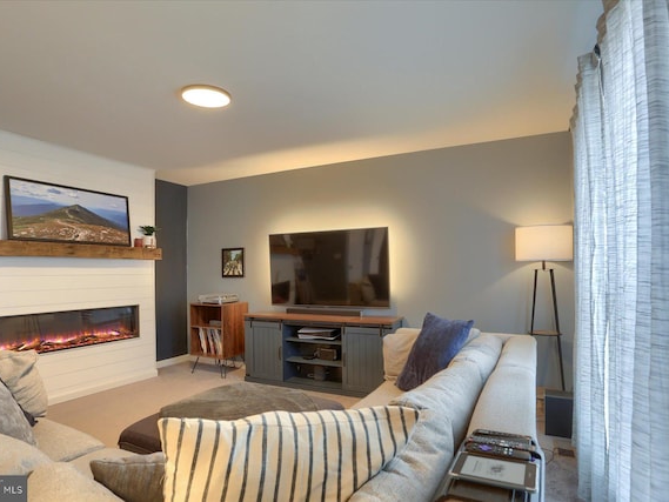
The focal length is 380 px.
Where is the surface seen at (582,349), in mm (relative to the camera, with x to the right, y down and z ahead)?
(1339, 534, 2122)

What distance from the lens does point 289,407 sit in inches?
71.0

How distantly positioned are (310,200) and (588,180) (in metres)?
3.12

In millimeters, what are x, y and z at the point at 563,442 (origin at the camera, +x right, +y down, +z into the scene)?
(1605, 1345, 2748)

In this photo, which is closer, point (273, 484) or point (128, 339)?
point (273, 484)

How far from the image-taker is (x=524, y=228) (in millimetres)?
3305

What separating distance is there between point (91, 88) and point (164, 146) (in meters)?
1.23

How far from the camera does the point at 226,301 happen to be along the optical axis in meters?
4.81

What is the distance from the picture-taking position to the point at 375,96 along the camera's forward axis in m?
2.76

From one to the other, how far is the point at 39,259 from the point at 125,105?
6.28 feet

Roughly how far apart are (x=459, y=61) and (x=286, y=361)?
10.9ft

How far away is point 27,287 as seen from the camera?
349 centimetres

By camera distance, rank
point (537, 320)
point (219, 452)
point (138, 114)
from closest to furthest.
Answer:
point (219, 452) → point (138, 114) → point (537, 320)

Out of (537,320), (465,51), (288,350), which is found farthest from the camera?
(288,350)

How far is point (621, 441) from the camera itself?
4.15ft

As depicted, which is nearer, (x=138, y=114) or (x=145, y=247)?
(x=138, y=114)

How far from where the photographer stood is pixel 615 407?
1390 millimetres

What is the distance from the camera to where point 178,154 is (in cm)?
401

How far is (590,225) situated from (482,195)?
1897 mm

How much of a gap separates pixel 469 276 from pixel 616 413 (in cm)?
258

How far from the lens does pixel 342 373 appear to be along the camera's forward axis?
3.94m

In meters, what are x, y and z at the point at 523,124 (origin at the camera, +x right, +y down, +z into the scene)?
(1.64, -1.10, 3.39)

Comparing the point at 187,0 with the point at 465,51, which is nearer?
the point at 187,0
